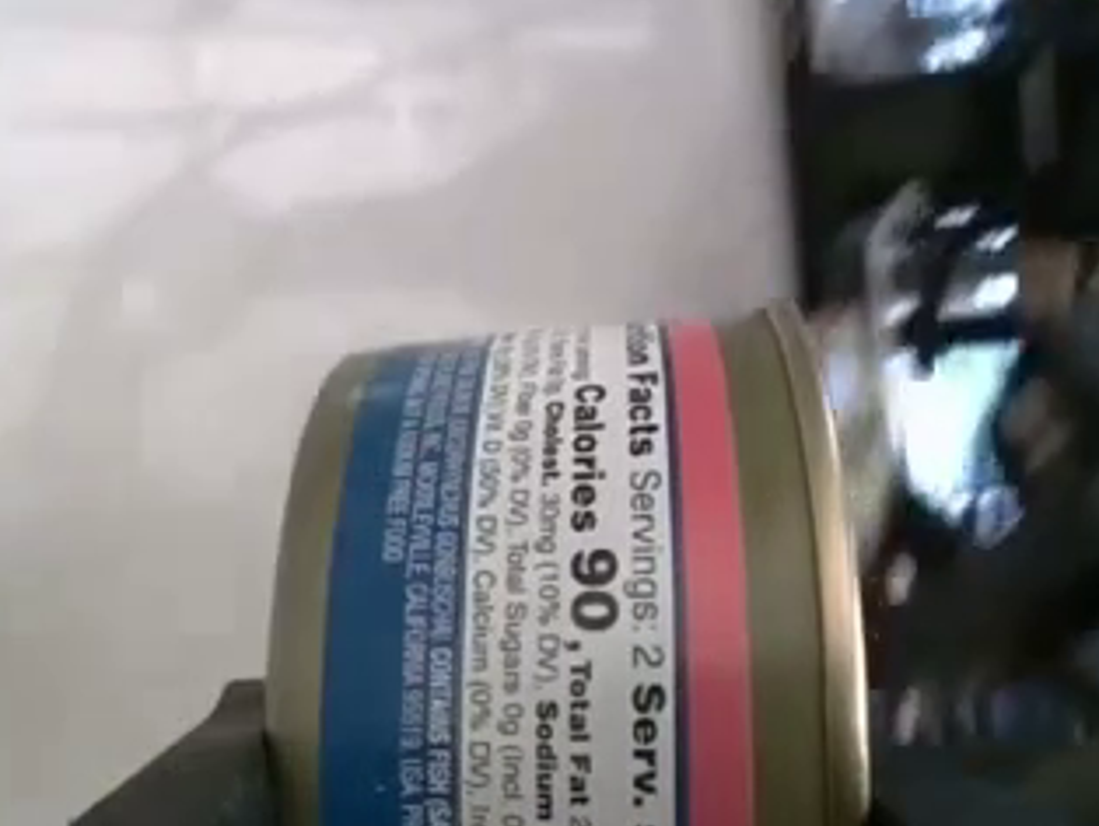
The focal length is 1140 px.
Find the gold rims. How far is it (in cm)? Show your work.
Position in the image: (302, 694)
Edge pixels: (264, 736), (869, 736)
Span in pixels = 869 - 264 = 605 px
Real span ~ 4.4 cm
Distance from the camera = focal length * real span / span in pixels = 1140 * 4.4 / 605 = 8.3 cm
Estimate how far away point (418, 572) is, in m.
0.086
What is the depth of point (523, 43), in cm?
28.9
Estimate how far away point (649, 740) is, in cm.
7.9
